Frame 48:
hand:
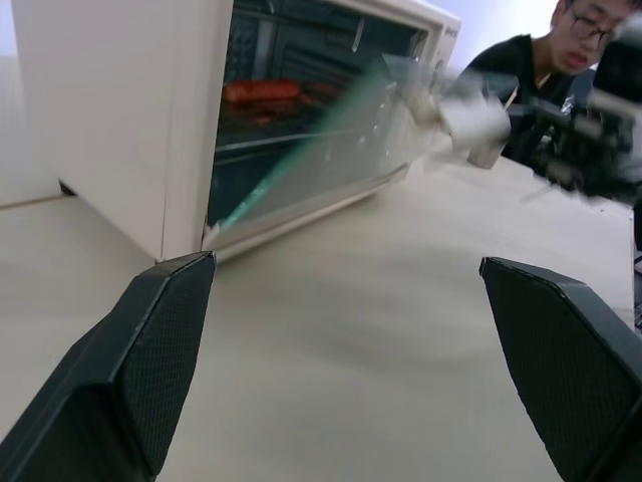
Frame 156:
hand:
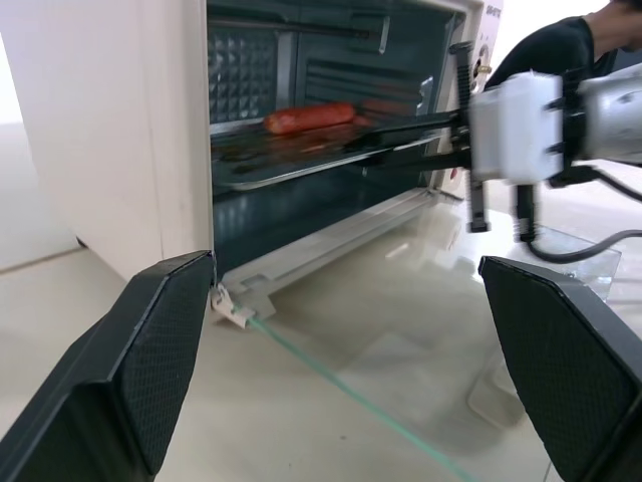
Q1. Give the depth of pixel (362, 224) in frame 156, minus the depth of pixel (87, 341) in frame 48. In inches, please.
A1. 9.1

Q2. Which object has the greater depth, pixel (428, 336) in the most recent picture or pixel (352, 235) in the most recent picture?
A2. pixel (352, 235) in the most recent picture

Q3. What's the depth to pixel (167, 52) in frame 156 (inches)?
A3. 5.7

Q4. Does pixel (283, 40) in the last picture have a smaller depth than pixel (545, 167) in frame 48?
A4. nope

